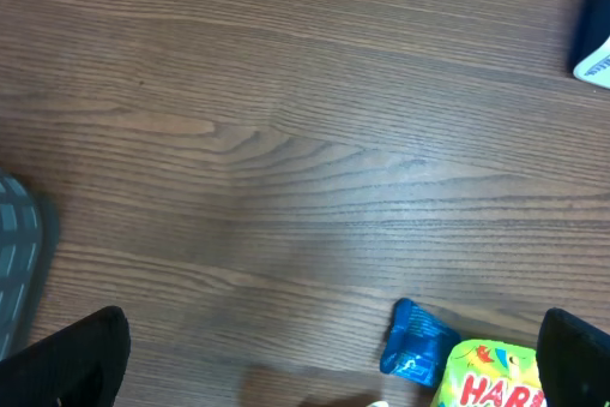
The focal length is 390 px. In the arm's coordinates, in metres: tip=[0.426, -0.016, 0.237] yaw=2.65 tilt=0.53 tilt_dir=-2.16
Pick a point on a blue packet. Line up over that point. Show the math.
Blue packet: at (421, 339)
Going straight down, the gripper lands at: (310, 251)
Error right in the image ~ 0.090 m
Error up in the image ~ -0.067 m
Image right, in the arm's axes = (cos(yaw), sin(yaw)) = (cos(2.65), sin(2.65)) = (-0.882, 0.472)
Image up, in the arm's axes = (-sin(yaw), cos(yaw)) = (-0.472, -0.882)
Move = error right * image right + error up * image up = 0.090 * (-0.882, 0.472) + (-0.067) * (-0.472, -0.882) = (-0.048, 0.102) m
Target = tip + move = (0.426, -0.016) + (-0.048, 0.102) = (0.378, 0.086) m
Distance to move = sqrt((-0.048)**2 + 0.102**2) = 0.113 m
Lined up to begin with (within 0.02 m)? 0.113 >= 0.02, so no
